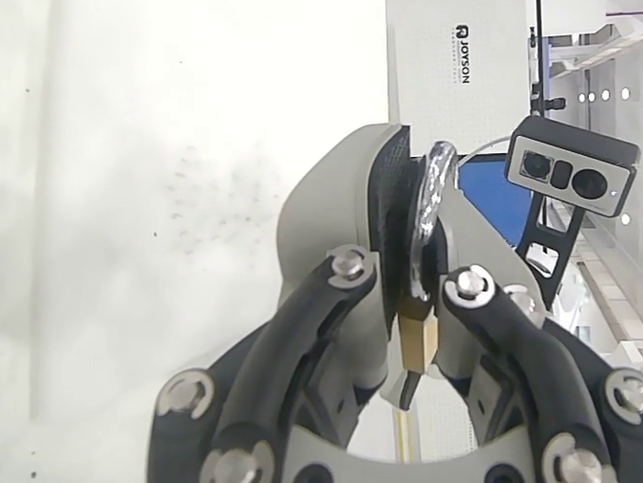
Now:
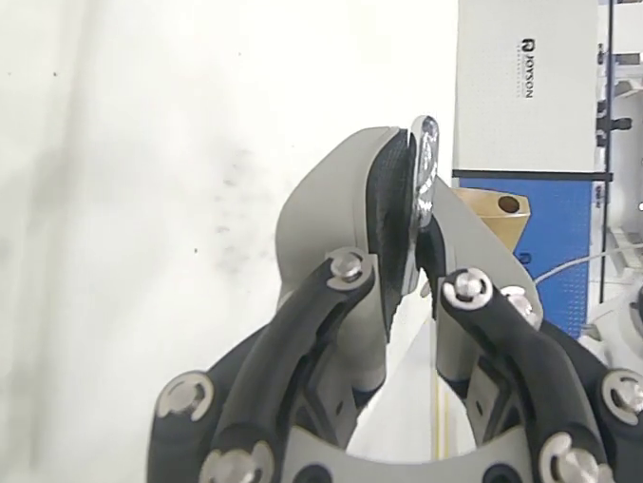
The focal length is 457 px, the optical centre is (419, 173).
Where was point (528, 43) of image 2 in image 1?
[462, 29]
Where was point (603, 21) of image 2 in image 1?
[532, 5]
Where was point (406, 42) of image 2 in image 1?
[336, 38]
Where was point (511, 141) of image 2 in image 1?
[452, 126]
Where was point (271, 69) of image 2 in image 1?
[210, 73]
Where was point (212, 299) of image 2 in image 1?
[172, 279]
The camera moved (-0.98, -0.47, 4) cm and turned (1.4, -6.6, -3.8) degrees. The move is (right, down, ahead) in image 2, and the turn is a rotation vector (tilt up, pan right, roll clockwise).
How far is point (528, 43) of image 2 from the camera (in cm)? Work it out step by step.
Match in image 1: (462, 29)
Lens distortion: small
Corrected for the turn = (462, 29) rotated by (-1.4, 6.6, 3.8) degrees = (525, 44)
Parallax in x = 525 - 528 = -3 px, too small to triangulate
Depth by eye ≈ 301.3 cm
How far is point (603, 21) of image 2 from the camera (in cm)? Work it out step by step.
Match in image 1: (532, 5)
Lens distortion: small
Corrected for the turn = (532, 5) rotated by (-1.4, 6.6, 3.8) degrees = (600, 21)
Parallax in x = 600 - 603 = -3 px, too small to triangulate
Depth by eye ≈ 284.3 cm
